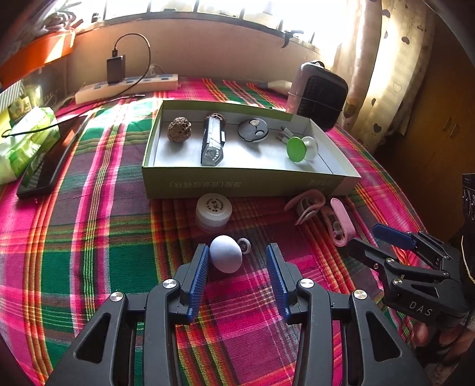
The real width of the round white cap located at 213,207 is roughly 0.025 meters.
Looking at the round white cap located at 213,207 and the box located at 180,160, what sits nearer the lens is the round white cap.
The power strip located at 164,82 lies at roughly 0.309 meters from the camera.
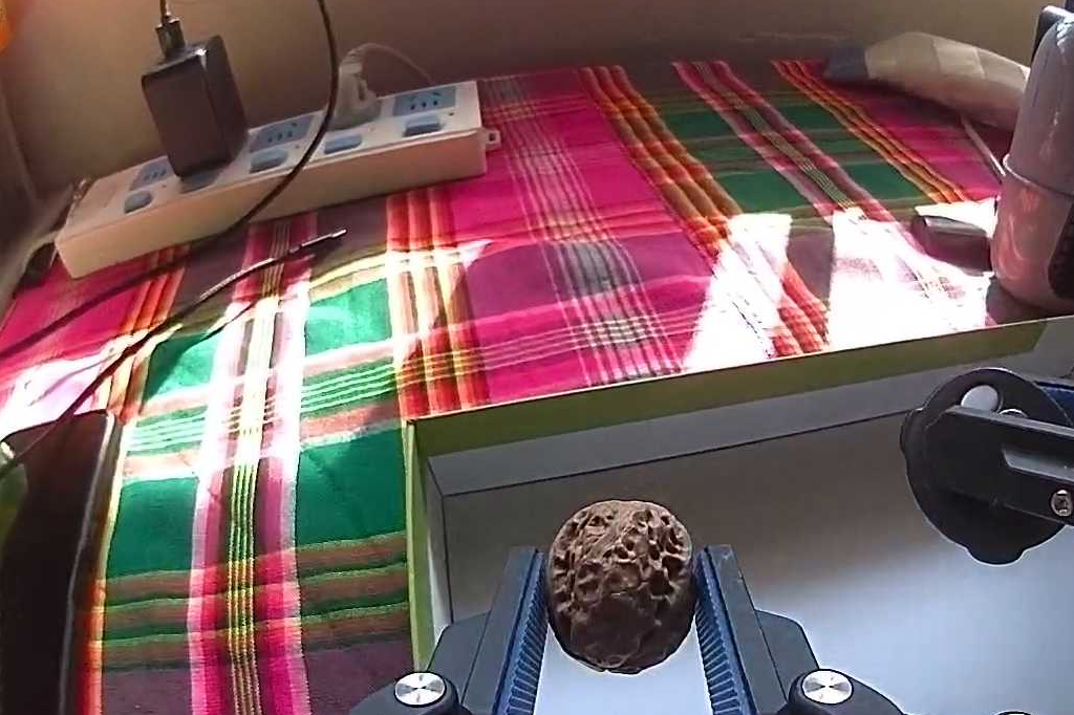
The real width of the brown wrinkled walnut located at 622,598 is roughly 0.024 meters.
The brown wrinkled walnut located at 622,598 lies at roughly 0.100 meters from the camera.
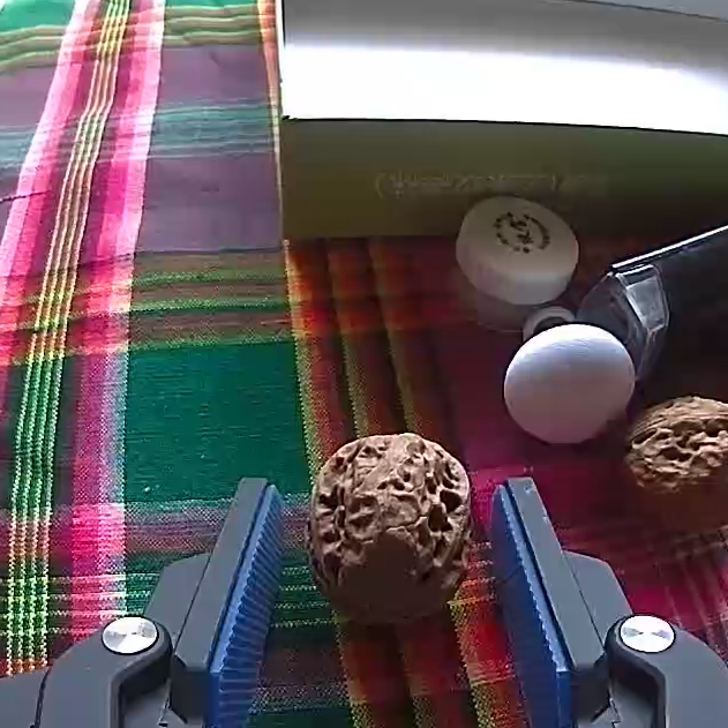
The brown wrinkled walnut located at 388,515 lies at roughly 0.100 meters from the camera.
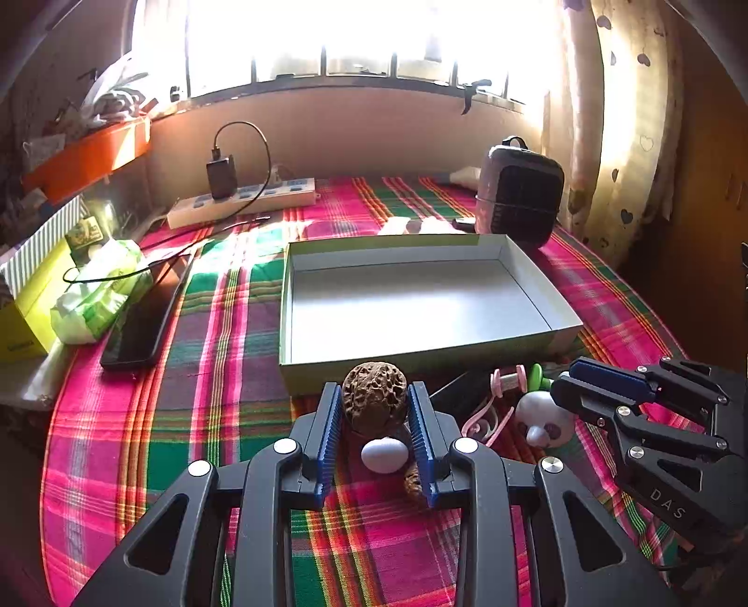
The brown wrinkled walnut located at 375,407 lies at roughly 0.100 meters from the camera.
